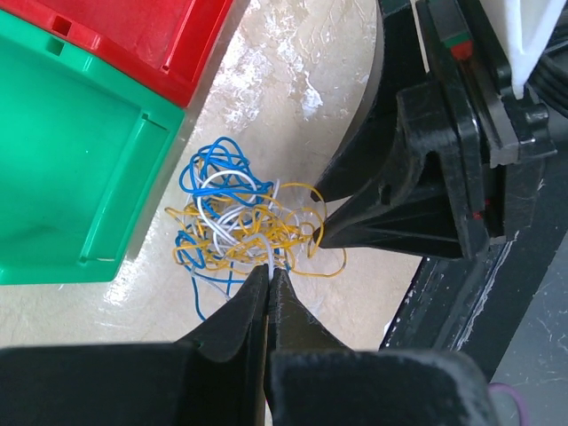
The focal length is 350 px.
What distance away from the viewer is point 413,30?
0.398 feet

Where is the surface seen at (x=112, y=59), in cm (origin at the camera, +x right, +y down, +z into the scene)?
(-8.7, -7.7, 16.8)

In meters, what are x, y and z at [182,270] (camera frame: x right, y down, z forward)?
(-0.080, 0.041, 0.259)

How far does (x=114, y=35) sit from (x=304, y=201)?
0.173 meters

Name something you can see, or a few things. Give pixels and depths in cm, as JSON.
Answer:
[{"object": "red bin", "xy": [133, 35], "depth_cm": 22.9}]

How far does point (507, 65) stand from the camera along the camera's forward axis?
8.8 centimetres

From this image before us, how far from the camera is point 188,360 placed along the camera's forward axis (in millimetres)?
37

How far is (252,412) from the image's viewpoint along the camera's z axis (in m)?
0.068

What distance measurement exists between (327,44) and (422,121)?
0.622 feet

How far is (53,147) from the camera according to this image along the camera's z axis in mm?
231

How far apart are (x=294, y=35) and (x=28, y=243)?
22.0cm

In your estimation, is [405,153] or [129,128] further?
[129,128]

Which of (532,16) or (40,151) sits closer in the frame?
(532,16)

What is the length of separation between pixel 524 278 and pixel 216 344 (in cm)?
32.0

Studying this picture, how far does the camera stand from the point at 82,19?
0.223 metres

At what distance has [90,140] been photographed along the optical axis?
23.4 cm

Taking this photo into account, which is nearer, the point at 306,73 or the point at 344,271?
the point at 306,73

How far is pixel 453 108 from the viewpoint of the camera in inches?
3.58
